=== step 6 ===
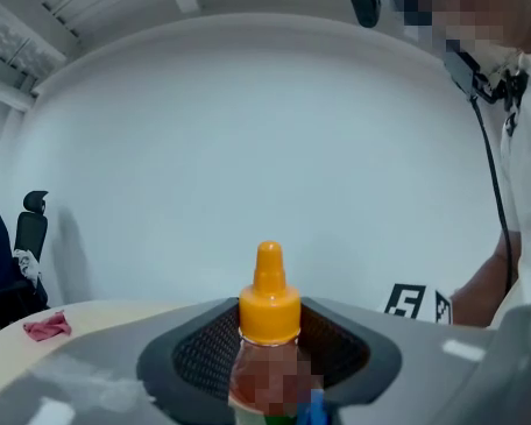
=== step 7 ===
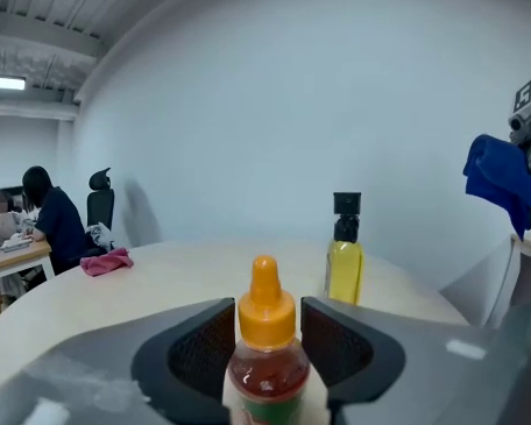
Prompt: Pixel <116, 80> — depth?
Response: ~115.4 cm.

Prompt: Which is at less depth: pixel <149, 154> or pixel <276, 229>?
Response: Pixel <276, 229>.

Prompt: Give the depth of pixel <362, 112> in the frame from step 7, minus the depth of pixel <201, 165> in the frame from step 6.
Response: -23.8 cm.

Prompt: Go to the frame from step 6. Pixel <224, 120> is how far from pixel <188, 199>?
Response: ~48.6 cm.

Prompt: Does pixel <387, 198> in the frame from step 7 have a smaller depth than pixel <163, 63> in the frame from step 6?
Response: Yes.

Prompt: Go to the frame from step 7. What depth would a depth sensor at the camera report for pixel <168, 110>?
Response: ~98.2 cm.

